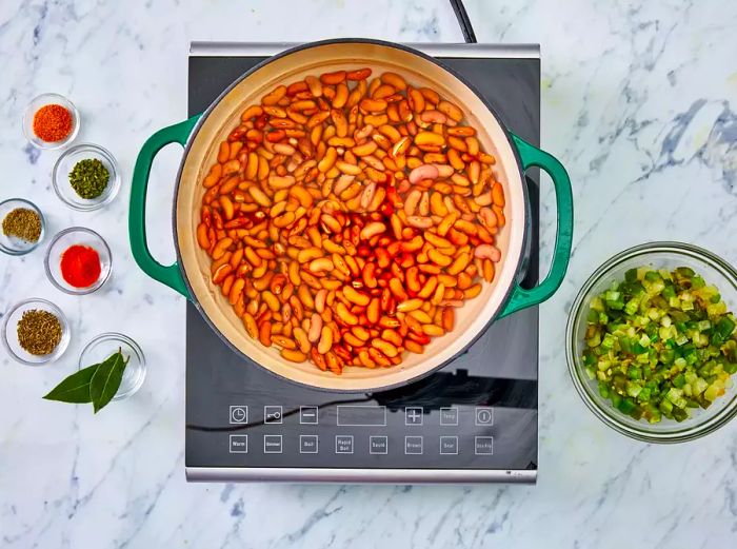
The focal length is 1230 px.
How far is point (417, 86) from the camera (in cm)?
94.3
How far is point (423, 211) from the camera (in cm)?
93.9
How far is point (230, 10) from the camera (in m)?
1.04
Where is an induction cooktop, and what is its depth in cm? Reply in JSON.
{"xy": [384, 422], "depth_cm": 98.3}
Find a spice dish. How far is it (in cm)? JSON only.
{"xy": [78, 260], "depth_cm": 103.2}
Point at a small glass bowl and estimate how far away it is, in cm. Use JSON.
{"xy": [127, 351], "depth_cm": 104.5}
